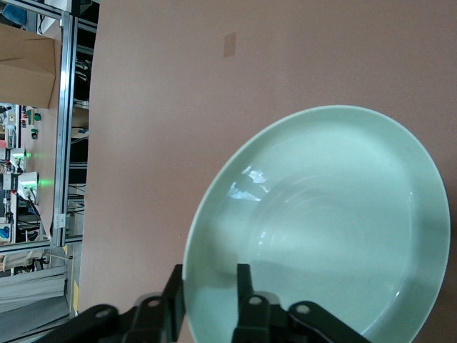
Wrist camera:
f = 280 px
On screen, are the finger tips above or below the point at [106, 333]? above
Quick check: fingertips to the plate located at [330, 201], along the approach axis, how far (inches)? 0.3
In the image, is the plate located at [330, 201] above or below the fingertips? above
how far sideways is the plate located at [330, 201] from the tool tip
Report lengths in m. right by 0.071
